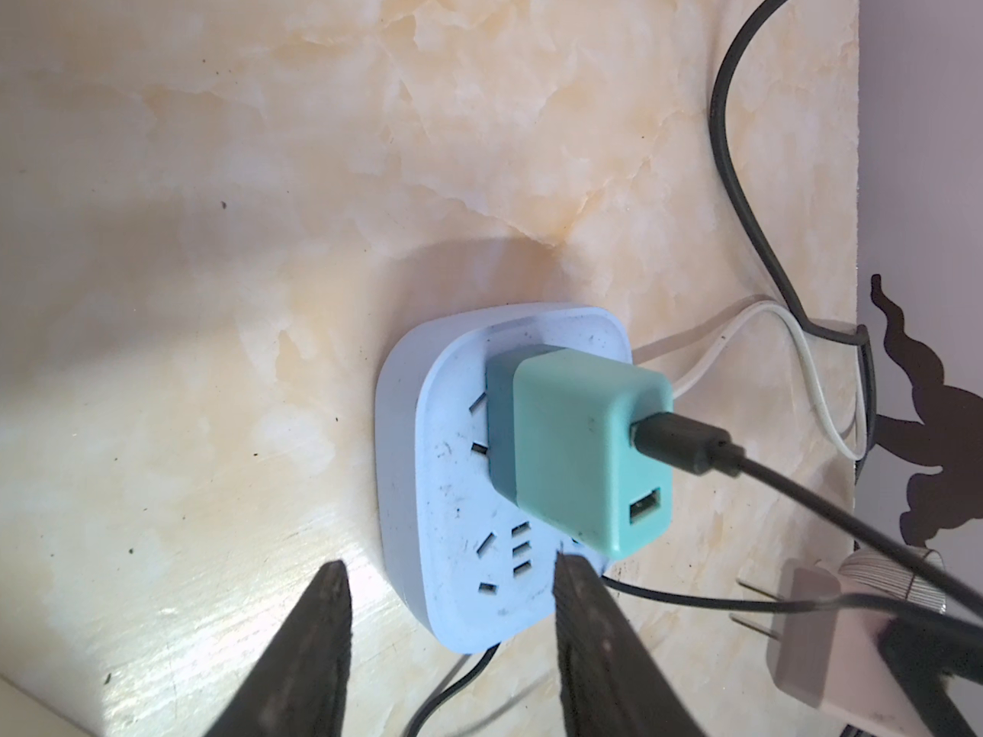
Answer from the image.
- How far ahead of your fingertips is the teal charger, counting only the way the gripper faces? Reply in plain English.
- Moving straight along its axis, the tool tip reaches the level of the teal charger after 0.035 m.
- Which way and how far, horizontally and vertically, to line the fingers up with the teal charger? Reply in plain English.
- The end effector points straight at the teal charger after shifting 0.031 m to the right and 0.001 m up.
